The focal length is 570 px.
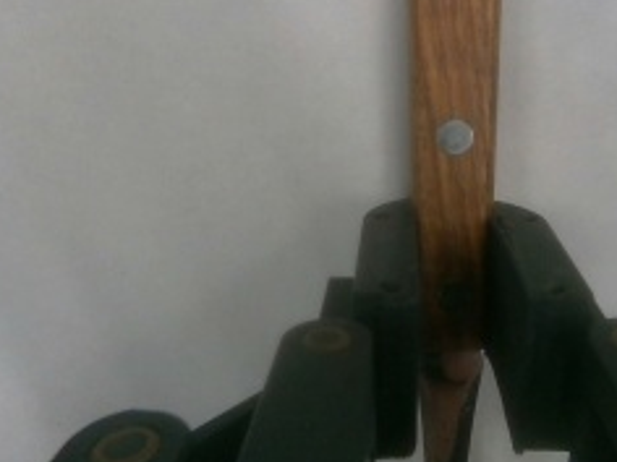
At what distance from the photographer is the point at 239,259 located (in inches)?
4.55

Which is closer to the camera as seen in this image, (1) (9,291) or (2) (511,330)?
(2) (511,330)

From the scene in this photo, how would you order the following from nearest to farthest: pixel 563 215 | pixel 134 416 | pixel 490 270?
pixel 134 416
pixel 490 270
pixel 563 215

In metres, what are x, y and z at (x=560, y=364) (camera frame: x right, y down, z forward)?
(0.030, 0.016, 0.065)

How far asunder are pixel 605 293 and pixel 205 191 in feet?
0.270

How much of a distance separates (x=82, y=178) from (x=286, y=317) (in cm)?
4.7

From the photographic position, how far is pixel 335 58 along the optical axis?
0.106 m

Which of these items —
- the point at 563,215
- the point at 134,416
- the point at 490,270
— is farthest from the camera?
the point at 563,215

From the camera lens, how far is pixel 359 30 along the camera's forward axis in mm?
104

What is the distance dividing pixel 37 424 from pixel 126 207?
1.97 inches

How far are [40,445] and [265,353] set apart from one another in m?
0.051

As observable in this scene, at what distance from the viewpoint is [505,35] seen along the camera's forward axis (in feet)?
0.331

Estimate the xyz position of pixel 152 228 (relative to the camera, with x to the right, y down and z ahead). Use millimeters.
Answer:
(-29, -1, 116)

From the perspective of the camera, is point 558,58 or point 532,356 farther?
point 558,58

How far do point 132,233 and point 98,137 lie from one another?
0.019 meters

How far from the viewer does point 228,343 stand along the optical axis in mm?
119

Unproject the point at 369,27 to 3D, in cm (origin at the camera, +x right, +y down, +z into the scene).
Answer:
(1.2, -3.8, 10.4)

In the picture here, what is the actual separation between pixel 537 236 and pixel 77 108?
87 mm

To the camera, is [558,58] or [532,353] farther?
[558,58]

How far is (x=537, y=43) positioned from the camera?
0.101 metres

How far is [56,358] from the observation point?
0.408ft

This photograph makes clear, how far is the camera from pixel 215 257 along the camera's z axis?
0.381 ft

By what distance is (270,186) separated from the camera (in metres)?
0.112
